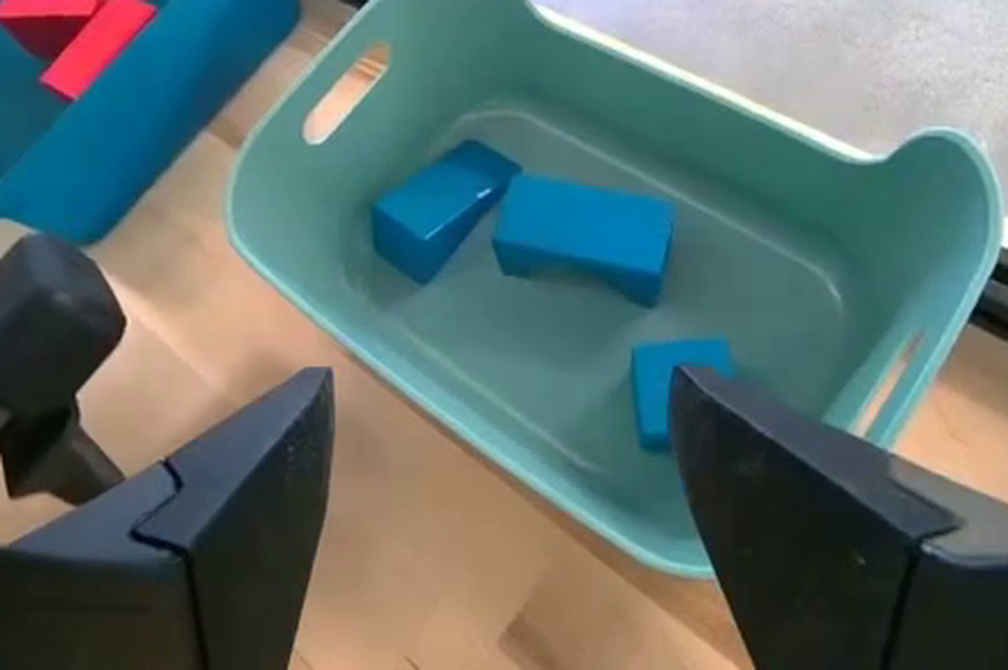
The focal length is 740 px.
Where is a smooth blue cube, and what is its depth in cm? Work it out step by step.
Pixel: (590, 229)
Edge pixels: (500, 217), (666, 254)
Span in pixels = sqrt((666 - 500)**2 + (254 - 217)**2) = 170 px
Physical span ~ 6.0 cm
Depth = focal length * physical span / span in pixels = 740 * 6.0 / 170 = 26.1 cm
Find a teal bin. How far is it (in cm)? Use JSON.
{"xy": [836, 245], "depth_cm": 25.6}
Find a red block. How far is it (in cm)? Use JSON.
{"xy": [125, 14], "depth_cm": 35.9}
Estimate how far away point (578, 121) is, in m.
0.306
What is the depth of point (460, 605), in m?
0.254
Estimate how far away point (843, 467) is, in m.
0.072
